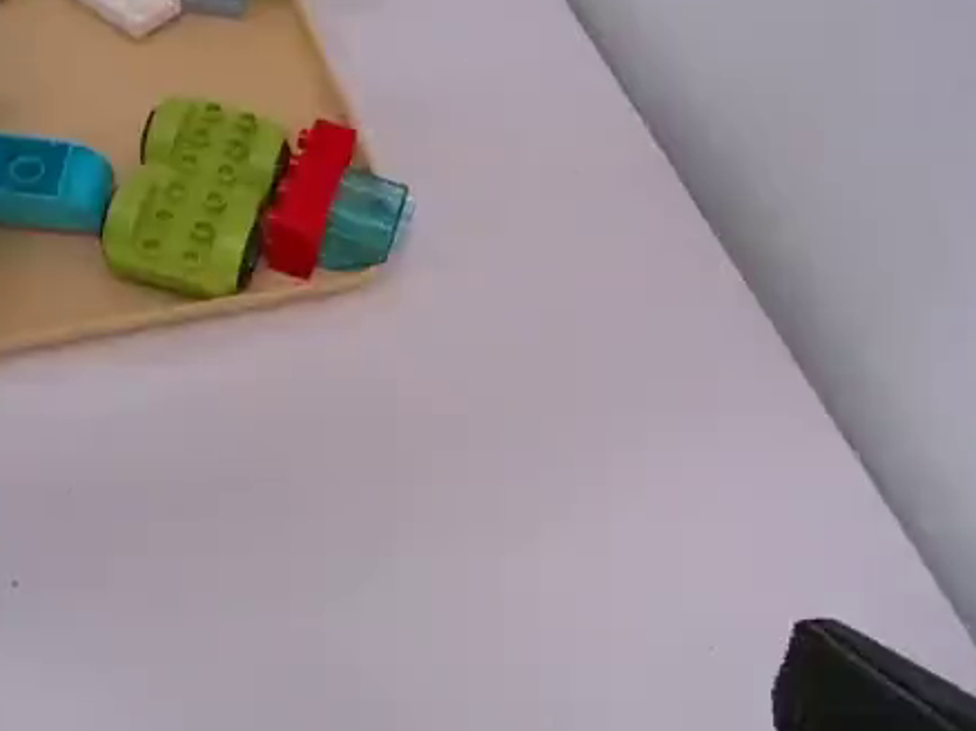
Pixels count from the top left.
**Question:** The teal brick, length end to end, in cm?
**Answer:** around 4.2 cm

**Question:** For my lab report, what is the width of the teal brick, in cm?
**Answer:** around 3.0 cm

**Question:** Estimate how far from the lens the tan tray is. Report lengths in cm.
**Answer:** around 41.0 cm

